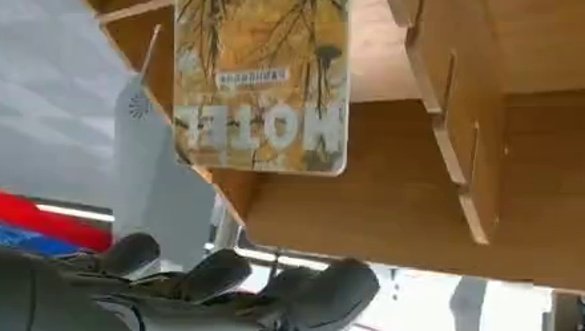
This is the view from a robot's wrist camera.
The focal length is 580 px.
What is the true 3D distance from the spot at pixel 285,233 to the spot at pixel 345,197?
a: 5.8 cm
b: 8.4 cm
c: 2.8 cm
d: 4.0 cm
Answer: c
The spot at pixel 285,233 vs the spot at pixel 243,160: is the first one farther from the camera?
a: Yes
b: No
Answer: a
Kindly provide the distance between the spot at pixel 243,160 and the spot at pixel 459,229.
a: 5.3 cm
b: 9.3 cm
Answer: b
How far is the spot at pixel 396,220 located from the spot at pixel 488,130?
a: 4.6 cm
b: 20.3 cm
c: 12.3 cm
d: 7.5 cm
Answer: a
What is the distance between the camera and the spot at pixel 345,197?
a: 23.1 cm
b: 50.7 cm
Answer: a
